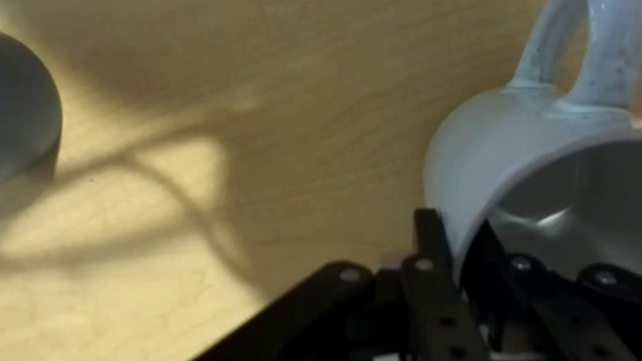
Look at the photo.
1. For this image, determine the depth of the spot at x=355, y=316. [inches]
4.5 in
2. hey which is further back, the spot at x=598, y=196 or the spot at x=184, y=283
the spot at x=184, y=283
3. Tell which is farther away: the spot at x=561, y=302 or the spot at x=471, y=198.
the spot at x=471, y=198
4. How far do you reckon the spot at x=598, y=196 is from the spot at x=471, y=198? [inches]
4.0 in
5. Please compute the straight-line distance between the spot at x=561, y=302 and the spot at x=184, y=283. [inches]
9.4 in
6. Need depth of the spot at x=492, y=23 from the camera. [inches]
9.2 in
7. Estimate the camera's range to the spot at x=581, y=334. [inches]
3.6 in
